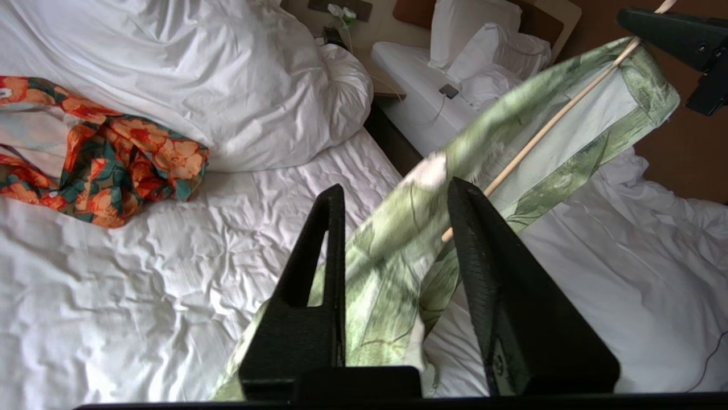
Looking at this photo, is the spot at (240, 311) farther from the camera than the spot at (479, 103)?
no
Looking at this photo, is the spot at (702, 278) farther from the camera than the spot at (89, 269)?
yes
camera to the spot at (54, 60) distance pls
Approximately 27.7 inches.
Distance of the spot at (186, 260) from the lens?
The depth is 26.5 inches.
depth of the spot at (224, 281)
The depth is 26.4 inches.
